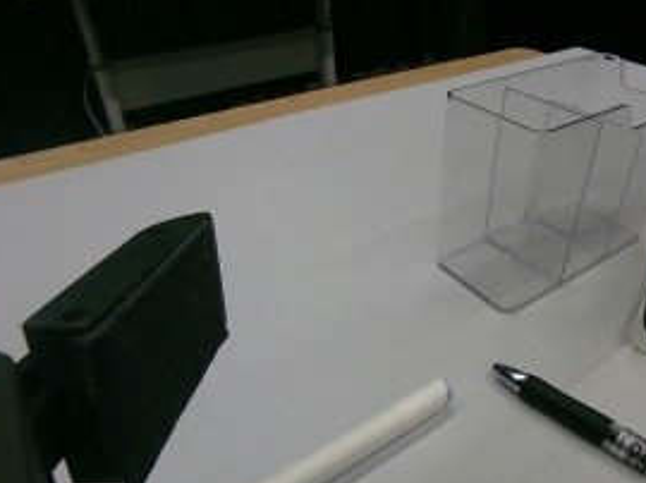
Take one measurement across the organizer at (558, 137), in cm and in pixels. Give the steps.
Actual size ≈ 13.1 cm
Edges: (553, 289), (568, 60)
Size in the image = √((568 - 553)² + (289 - 60)²) = 229 px
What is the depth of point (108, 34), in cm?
154.2
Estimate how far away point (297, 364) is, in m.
0.244
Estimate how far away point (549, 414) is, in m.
0.217
